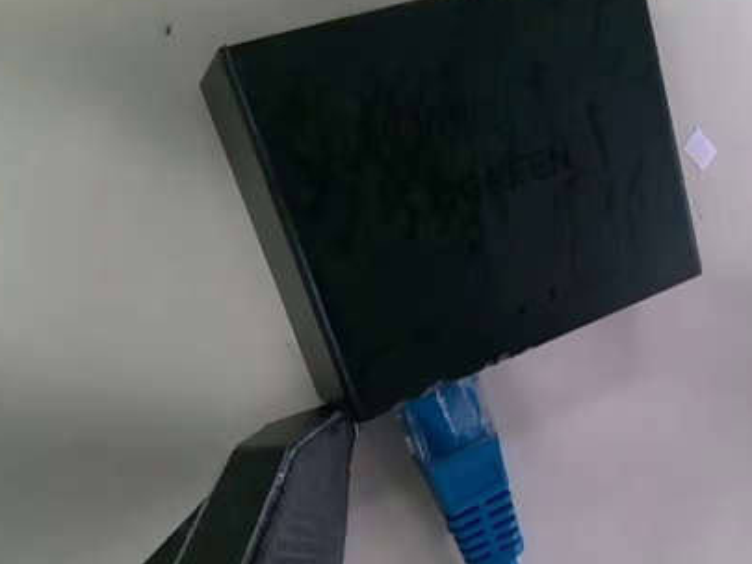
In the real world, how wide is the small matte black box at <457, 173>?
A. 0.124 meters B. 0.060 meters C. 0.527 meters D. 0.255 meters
B
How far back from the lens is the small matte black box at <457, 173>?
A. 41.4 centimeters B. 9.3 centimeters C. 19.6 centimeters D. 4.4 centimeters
B
